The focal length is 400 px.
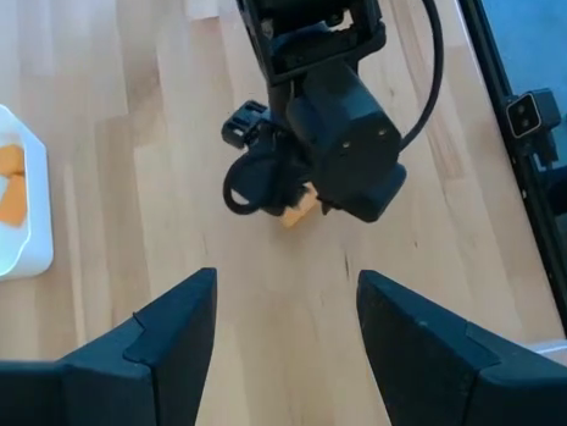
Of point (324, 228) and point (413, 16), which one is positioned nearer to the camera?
point (324, 228)

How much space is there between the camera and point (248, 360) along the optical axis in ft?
1.497

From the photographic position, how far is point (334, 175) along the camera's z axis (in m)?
0.277

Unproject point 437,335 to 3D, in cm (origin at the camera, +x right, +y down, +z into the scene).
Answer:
(2.7, 2.1, 7.1)

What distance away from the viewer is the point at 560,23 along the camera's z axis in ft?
4.708

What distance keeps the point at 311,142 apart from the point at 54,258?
0.386 metres

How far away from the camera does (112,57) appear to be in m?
0.536

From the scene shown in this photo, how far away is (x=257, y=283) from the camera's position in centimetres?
47.6

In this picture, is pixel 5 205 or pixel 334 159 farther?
pixel 5 205

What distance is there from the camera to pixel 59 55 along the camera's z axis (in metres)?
0.533

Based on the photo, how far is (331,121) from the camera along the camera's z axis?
9.68 inches

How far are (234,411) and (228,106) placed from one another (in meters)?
0.379

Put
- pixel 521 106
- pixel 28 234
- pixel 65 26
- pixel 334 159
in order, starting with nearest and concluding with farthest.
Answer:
pixel 334 159 < pixel 28 234 < pixel 521 106 < pixel 65 26

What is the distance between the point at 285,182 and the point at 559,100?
4.644 feet

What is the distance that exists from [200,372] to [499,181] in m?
0.527

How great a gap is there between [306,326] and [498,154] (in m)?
0.329

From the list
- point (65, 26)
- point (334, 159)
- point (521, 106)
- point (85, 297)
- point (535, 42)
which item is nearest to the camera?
point (334, 159)

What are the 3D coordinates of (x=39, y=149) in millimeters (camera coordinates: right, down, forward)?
(-313, -81, 481)

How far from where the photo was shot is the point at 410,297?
8.9 cm

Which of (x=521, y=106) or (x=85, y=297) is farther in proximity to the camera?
(x=521, y=106)

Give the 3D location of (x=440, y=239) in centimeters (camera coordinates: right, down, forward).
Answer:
(19.1, 3.3, 49.9)

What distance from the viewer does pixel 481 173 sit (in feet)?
1.709

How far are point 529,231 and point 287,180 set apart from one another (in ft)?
1.150
